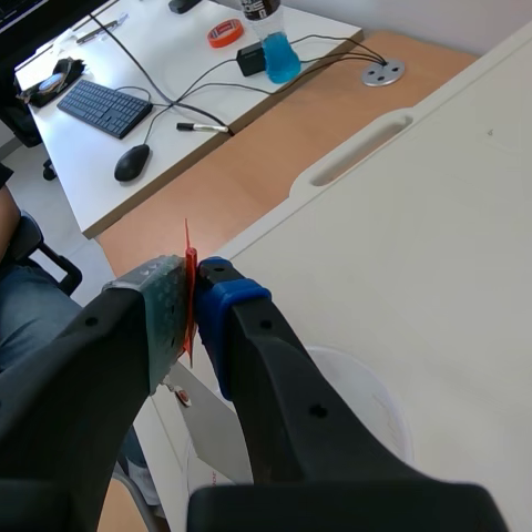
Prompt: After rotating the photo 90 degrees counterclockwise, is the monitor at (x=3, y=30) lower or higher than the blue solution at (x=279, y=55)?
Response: Lower

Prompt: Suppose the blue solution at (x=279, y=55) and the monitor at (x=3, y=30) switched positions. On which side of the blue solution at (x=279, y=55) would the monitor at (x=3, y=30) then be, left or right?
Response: Right

